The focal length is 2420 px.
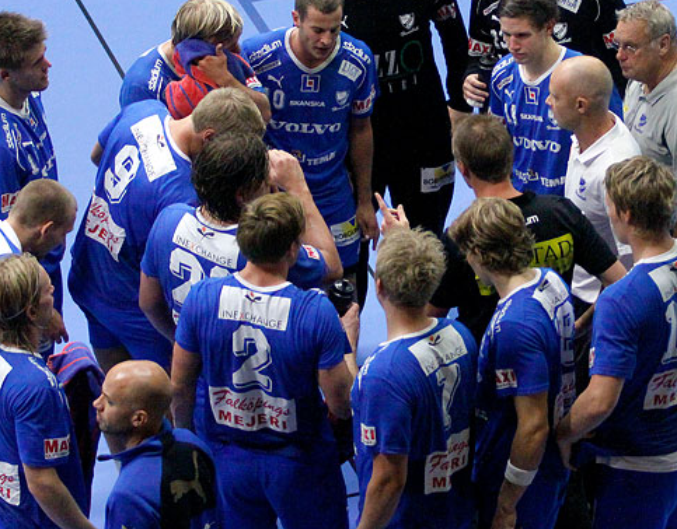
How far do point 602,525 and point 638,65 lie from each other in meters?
2.32

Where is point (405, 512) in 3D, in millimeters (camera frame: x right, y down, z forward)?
(198, 732, 7126)

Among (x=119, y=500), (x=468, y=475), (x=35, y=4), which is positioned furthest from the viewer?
(x=35, y=4)

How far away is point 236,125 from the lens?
815 cm

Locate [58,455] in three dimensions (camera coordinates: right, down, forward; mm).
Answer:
(-801, 547, 6930)

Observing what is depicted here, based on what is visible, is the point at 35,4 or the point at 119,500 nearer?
the point at 119,500

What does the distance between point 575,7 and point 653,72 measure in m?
1.46

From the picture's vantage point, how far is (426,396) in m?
6.78

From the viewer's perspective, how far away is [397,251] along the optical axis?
6.78 m

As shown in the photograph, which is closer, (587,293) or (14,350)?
(14,350)

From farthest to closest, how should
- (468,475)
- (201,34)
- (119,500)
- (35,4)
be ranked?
(35,4), (201,34), (468,475), (119,500)

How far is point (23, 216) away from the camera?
8118mm

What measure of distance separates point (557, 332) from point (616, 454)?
57cm

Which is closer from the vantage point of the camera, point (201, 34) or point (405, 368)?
point (405, 368)

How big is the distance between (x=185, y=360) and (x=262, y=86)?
283cm

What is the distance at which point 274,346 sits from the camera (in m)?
7.20

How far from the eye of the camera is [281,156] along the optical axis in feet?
28.3

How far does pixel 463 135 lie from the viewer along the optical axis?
794cm

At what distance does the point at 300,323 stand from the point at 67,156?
23.2ft

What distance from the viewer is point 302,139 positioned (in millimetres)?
10415

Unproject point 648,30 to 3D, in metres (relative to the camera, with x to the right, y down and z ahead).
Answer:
(1.19, -0.90, 9.28)

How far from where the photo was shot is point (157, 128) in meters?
8.73

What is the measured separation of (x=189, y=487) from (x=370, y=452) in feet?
2.46
